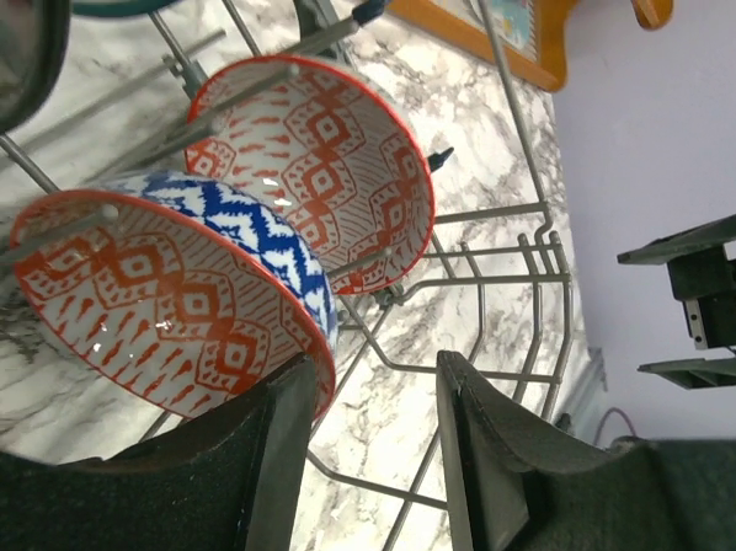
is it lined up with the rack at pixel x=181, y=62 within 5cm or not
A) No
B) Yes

A

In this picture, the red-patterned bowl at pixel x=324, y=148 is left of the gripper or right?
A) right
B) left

B

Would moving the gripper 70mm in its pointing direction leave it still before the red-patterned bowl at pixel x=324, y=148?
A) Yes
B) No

A

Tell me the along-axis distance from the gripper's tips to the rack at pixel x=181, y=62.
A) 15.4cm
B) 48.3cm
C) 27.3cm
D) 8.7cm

A

